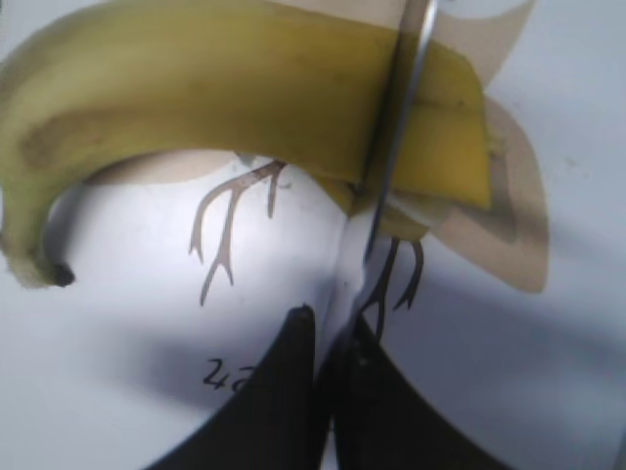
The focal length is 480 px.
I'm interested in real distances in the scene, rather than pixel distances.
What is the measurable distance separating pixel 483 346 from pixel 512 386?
16mm

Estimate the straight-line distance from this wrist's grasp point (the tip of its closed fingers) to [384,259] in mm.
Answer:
36

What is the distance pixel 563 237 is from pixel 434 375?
2.25 inches

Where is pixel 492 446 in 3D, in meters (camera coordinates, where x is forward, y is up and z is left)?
(0.151, -0.070, -0.055)

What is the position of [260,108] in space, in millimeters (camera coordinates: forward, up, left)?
(109, 26, 13)

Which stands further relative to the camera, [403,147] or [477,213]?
[477,213]

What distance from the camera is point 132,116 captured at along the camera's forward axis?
11.1 cm

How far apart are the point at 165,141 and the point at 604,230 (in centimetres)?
12.8

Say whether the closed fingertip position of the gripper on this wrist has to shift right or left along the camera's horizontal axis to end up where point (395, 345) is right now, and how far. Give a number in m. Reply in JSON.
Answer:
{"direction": "right", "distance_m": 0.022}

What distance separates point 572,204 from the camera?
0.473 feet

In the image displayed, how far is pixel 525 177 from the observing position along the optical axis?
14.3cm

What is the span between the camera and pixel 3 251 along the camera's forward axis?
0.459 feet

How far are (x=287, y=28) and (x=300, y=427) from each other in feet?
0.27

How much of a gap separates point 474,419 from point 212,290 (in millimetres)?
90

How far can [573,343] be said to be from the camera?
149mm

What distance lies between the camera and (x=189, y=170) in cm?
13.8

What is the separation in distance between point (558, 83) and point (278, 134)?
8.7 cm

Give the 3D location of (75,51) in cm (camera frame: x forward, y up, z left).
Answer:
(10.8, 3.8, 5.4)

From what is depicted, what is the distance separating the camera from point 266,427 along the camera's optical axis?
7.1cm

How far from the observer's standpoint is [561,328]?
0.15m

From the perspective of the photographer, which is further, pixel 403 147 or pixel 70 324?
pixel 70 324

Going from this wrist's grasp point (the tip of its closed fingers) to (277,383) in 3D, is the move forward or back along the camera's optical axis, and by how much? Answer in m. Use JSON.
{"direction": "back", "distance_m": 0.036}

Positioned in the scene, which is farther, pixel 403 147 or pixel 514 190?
pixel 514 190

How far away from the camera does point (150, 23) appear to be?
4.22 inches

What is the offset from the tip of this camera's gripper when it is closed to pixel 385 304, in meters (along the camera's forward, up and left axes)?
(0.024, 0.007, -0.019)
